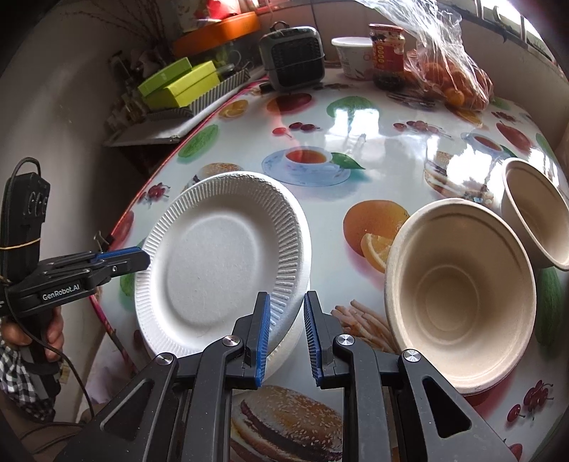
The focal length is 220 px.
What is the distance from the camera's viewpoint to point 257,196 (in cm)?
16.8

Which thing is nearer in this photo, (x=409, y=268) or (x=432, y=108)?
(x=409, y=268)

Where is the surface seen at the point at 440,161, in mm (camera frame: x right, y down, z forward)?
(185, -95, 197)

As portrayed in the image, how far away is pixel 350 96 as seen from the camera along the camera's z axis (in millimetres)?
308

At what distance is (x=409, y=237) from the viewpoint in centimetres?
12.4

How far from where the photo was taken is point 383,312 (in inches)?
5.73

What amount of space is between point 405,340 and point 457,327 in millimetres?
76

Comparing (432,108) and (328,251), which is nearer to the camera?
(328,251)

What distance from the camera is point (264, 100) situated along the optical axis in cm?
37.0

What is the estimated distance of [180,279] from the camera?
0.17m

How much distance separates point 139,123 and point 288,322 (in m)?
0.94

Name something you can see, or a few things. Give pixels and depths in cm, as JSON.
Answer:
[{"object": "white paper plate", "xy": [220, 259], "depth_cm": 16.6}]

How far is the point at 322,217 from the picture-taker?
0.657 feet

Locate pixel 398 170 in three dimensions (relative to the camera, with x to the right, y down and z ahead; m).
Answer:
(0.124, -0.078, 0.206)

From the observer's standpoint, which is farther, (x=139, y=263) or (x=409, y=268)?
(x=139, y=263)

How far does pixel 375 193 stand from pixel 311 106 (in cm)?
21.4

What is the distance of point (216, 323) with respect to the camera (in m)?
0.14

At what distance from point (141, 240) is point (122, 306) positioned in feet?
0.31
